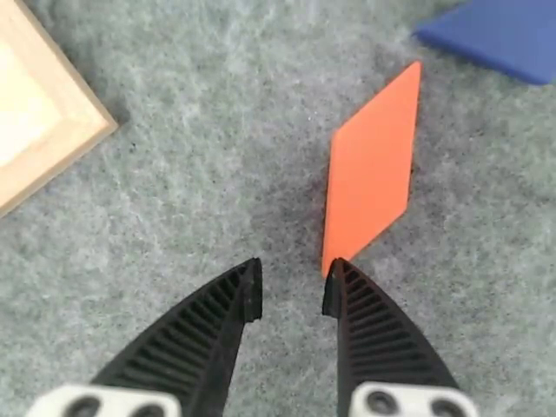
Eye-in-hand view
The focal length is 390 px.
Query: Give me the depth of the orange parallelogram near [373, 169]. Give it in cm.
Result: About 12.7 centimetres.
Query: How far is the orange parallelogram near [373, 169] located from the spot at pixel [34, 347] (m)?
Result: About 0.133 metres.
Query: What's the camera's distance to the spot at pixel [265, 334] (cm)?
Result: Looks like 13.9 centimetres.
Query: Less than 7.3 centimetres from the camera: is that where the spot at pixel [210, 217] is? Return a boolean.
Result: false
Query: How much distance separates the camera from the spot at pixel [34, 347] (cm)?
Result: Roughly 13.9 centimetres from the viewpoint.
